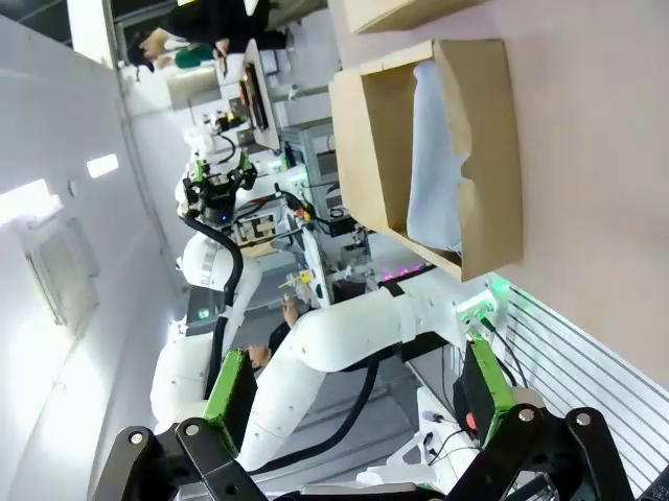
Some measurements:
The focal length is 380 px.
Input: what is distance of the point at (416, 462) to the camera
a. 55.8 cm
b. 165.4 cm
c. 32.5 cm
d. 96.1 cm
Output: d.
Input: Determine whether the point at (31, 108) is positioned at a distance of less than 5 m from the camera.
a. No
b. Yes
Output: b.
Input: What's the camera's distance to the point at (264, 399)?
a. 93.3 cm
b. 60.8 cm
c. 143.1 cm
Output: b.
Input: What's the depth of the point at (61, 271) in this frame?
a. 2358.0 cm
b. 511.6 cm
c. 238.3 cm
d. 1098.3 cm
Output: c.
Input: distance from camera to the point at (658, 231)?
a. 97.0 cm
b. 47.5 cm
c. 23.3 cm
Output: c.
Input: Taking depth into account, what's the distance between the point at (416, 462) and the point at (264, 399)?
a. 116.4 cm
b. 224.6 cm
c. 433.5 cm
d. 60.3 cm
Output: d.
